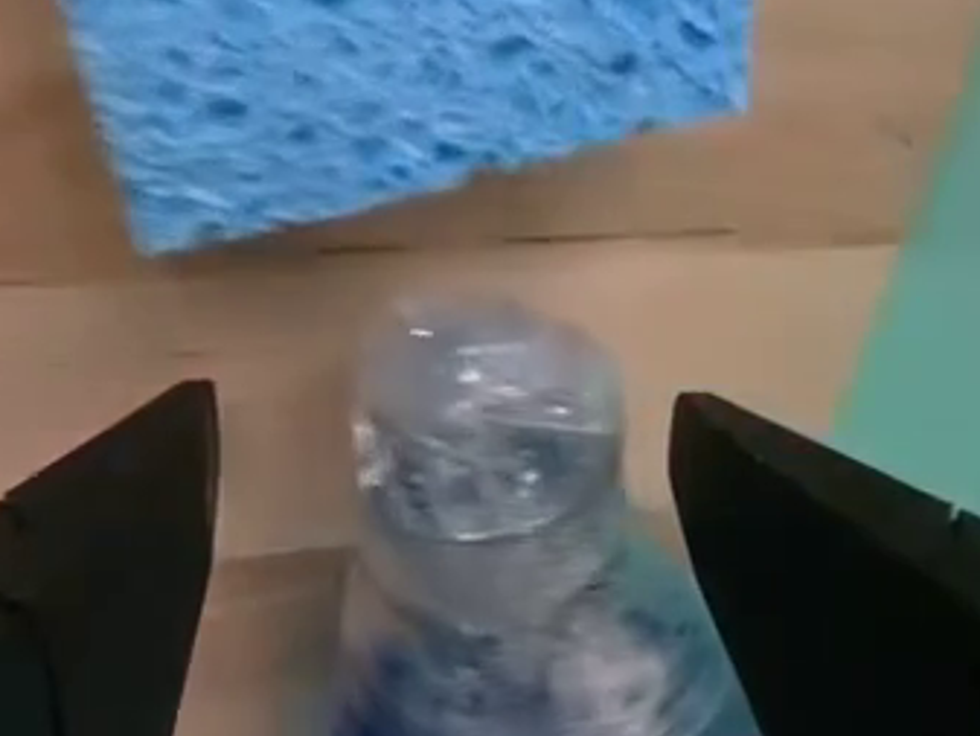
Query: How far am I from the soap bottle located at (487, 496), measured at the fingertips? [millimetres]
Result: 9 millimetres
